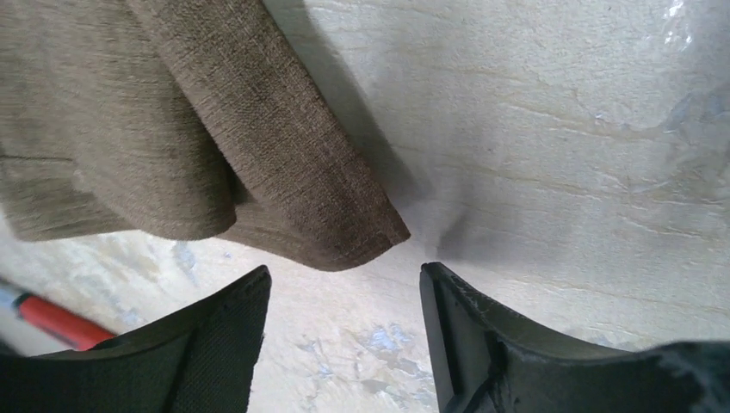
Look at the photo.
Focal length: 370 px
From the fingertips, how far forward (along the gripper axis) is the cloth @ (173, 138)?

Approx. 2.3 cm.

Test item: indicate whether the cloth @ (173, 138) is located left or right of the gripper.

Left.

